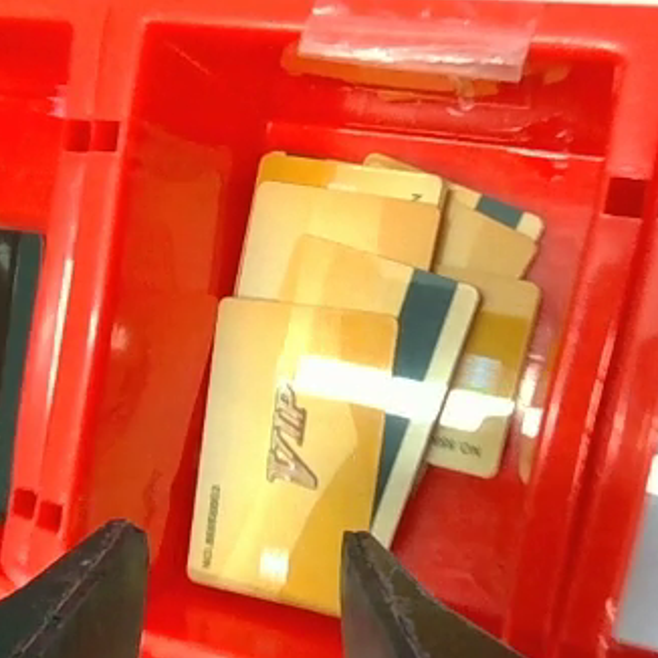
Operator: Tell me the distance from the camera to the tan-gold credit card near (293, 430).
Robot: 25.1 centimeters.
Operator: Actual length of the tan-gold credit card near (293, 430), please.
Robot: Around 8.5 centimeters, longest side.
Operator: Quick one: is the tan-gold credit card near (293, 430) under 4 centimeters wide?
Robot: no
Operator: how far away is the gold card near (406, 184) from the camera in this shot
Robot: Around 23.9 centimeters.
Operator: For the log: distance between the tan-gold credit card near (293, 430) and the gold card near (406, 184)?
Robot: It comes to 7.5 centimeters.
